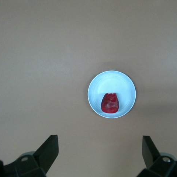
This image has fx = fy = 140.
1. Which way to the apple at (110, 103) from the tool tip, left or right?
right
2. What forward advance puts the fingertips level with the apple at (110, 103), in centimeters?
approx. 38.2 cm
